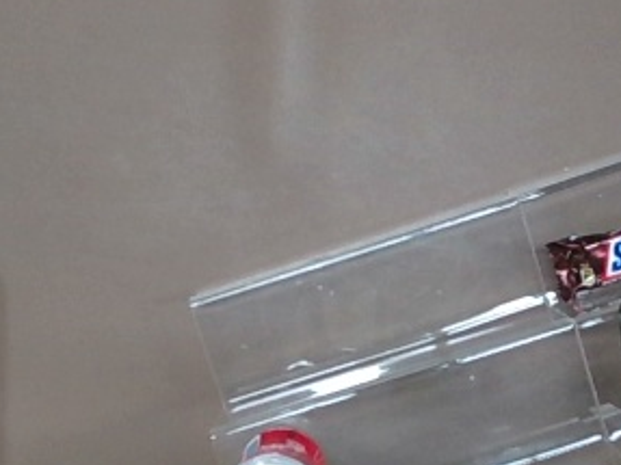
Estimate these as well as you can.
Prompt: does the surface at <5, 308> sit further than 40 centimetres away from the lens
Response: Yes

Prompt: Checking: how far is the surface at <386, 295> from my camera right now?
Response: 57.7 centimetres

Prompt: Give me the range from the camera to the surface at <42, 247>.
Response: 59.9 centimetres

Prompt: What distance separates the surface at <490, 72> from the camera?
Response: 57.8 centimetres

